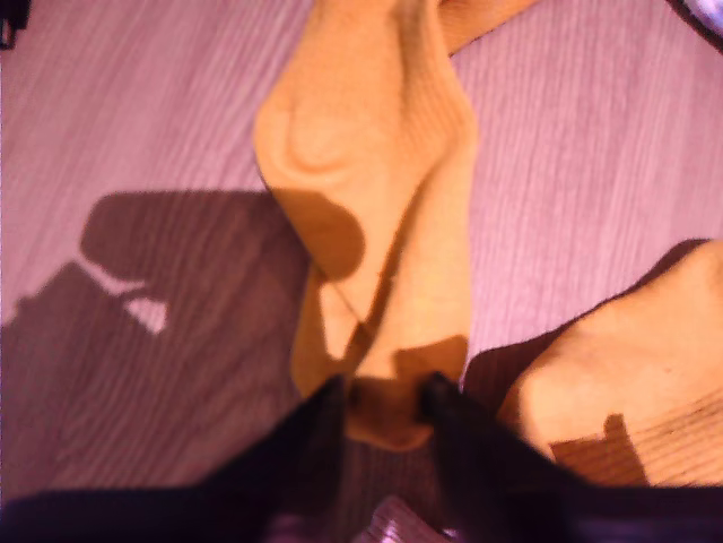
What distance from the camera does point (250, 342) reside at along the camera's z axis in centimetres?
17.3

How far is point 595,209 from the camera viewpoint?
0.581ft

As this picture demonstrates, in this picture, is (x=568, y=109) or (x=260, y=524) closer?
(x=260, y=524)

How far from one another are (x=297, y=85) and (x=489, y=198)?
0.077 metres

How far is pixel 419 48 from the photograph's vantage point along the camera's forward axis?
0.537 feet

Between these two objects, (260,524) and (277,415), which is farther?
(277,415)

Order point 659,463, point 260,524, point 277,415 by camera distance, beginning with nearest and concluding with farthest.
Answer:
point 260,524
point 659,463
point 277,415

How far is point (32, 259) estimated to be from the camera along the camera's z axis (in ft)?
0.591

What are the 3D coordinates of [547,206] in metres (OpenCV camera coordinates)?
(0.062, -0.025, 0.178)

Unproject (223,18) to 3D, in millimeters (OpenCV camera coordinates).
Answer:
(-55, -98, 194)

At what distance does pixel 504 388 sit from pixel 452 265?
50mm

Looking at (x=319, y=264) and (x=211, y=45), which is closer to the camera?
(x=319, y=264)

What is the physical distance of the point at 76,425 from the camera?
0.556 feet

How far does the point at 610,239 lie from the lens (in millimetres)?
175

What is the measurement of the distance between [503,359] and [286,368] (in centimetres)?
7.2

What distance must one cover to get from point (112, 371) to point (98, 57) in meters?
0.117

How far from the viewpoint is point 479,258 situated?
6.90 inches

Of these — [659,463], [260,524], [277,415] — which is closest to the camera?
[260,524]

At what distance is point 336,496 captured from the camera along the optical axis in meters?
0.116

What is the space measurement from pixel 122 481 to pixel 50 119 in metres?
0.132

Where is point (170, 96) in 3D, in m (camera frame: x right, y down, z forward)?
(-0.073, -0.067, 0.189)

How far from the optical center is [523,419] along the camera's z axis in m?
0.135

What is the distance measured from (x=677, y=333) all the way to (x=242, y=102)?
16.6 cm
